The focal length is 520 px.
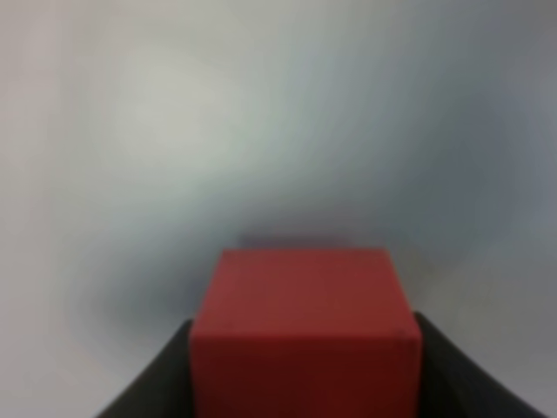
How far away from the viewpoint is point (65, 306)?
0.146 meters

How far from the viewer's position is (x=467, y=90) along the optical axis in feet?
0.410

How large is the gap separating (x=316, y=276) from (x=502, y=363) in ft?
0.137

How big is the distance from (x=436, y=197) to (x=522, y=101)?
1.16 inches

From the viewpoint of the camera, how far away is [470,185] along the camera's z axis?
131 millimetres

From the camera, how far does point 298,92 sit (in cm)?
12.7

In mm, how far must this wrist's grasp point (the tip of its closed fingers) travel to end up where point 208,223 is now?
40

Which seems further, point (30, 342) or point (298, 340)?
point (30, 342)

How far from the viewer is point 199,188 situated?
135 mm

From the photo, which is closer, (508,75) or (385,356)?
(385,356)

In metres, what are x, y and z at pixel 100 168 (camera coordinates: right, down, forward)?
(-0.045, -0.011, 0.135)

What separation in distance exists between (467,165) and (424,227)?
1.9 centimetres

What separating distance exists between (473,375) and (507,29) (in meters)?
0.077

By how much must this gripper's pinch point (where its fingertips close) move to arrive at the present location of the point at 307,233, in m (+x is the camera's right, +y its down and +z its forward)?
(0.003, -0.025, 0.017)

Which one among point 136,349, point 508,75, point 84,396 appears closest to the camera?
point 84,396

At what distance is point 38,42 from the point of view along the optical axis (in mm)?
127

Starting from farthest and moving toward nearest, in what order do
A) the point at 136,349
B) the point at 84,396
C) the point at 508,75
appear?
the point at 136,349, the point at 508,75, the point at 84,396

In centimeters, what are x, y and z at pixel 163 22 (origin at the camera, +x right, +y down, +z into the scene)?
(-2.7, -4.5, 12.4)

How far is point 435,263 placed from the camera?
0.450 ft

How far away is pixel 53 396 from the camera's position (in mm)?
85

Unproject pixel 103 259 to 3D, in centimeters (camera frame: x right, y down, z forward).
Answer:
(-4.6, 1.2, 14.1)

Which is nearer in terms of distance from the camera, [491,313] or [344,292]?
[344,292]

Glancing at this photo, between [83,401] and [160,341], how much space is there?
5.3 cm

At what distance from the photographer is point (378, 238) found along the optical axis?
0.136 metres

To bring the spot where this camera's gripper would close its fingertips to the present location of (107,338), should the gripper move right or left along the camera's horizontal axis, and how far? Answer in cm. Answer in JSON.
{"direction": "left", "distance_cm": 3.8}

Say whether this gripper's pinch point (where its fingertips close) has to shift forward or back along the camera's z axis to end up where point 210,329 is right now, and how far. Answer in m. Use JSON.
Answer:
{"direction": "back", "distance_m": 0.019}

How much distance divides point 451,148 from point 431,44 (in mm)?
25
